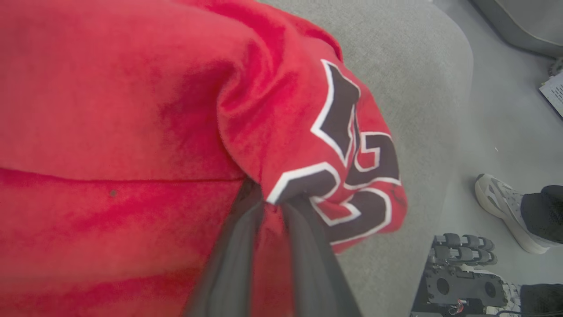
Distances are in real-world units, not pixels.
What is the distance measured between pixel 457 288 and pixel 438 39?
41.8 cm

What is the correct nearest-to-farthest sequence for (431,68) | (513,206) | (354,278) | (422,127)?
(354,278), (422,127), (431,68), (513,206)

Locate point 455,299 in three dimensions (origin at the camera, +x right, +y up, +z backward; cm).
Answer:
(30.9, -25.8, -35.3)

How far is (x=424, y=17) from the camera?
289mm

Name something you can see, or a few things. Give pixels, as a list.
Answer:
- garment (132, 109)

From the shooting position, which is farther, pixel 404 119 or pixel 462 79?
pixel 462 79

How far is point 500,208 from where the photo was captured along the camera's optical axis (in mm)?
700

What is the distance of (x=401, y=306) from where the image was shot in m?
0.143

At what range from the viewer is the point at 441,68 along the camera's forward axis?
260mm

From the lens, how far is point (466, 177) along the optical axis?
786 millimetres

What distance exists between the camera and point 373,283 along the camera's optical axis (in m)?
0.133

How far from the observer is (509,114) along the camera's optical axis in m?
1.018

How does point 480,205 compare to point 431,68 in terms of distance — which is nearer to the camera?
point 431,68

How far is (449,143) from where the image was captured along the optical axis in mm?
219

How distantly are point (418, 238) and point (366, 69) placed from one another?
0.510 feet

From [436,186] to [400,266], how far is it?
84mm

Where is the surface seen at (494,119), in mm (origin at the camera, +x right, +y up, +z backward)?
(1056, 158, -998)

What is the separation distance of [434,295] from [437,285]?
0.062 feet
